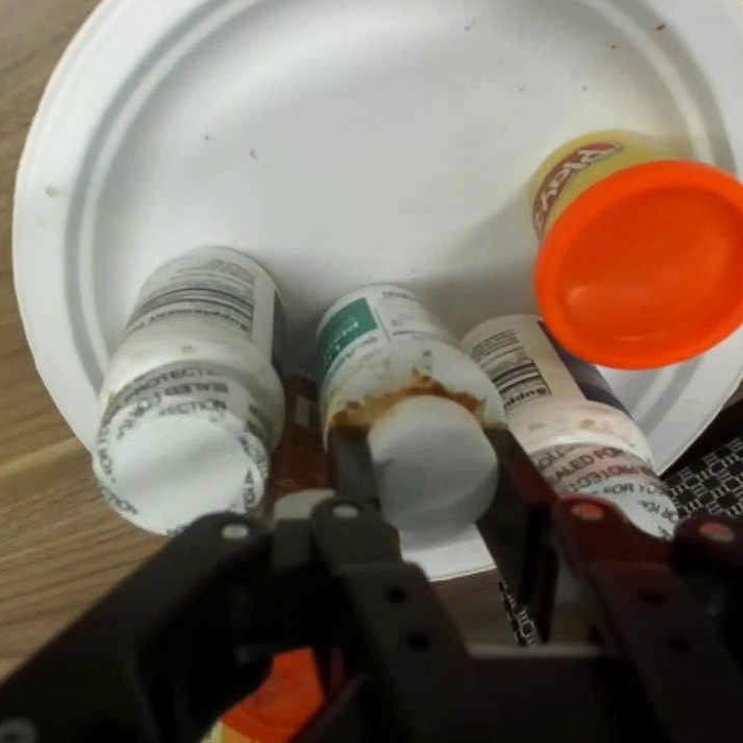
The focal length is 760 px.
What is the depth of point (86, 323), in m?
0.228
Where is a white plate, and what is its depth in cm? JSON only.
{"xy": [317, 132], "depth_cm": 21.2}
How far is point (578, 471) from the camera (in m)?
0.178
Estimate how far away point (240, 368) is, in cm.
17.7
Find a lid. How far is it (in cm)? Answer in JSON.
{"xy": [656, 249], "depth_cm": 17.4}
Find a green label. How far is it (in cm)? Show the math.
Pixel: (349, 323)
Edge pixels: (318, 359), (369, 308)
Size in pixels = √((369 − 318)² + (359 − 308)²) = 72 px
Physical size ≈ 2.0 cm
Distance = focal length × physical size / size in pixels = 760 × 2.0 / 72 = 21.1 cm
